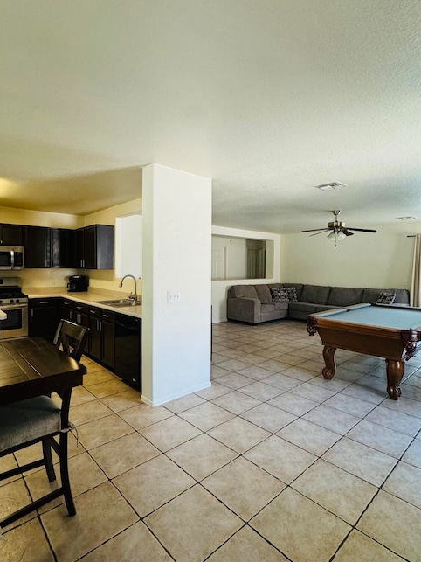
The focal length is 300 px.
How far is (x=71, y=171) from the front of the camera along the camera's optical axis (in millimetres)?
3226

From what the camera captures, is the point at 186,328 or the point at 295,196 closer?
the point at 186,328

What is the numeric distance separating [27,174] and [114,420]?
2785 millimetres

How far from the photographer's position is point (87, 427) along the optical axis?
109 inches

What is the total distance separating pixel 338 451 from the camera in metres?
2.43

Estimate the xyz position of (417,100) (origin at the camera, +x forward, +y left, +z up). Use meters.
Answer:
(1.78, -1.26, 1.10)

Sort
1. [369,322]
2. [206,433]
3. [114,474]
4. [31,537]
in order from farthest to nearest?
[369,322], [206,433], [114,474], [31,537]

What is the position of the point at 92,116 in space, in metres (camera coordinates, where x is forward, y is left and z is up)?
(2.04, 0.80, 1.12)

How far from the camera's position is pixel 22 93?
5.76 ft

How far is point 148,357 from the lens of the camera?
319cm

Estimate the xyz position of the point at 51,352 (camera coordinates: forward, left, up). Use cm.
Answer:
(208, 109, -49)

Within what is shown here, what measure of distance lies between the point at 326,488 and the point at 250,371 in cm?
229

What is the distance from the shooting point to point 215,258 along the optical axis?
8.78 m

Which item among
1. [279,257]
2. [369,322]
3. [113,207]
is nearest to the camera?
[369,322]

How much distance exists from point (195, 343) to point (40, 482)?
1844 millimetres

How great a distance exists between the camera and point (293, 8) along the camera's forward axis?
1.14 meters

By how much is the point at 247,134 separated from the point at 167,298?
1.77 m

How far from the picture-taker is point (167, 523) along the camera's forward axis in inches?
68.8

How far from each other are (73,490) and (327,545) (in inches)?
61.8

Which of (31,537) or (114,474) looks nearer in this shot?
(31,537)

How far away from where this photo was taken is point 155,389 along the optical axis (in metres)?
3.18

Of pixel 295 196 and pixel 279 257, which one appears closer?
pixel 295 196

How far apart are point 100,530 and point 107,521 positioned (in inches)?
2.5
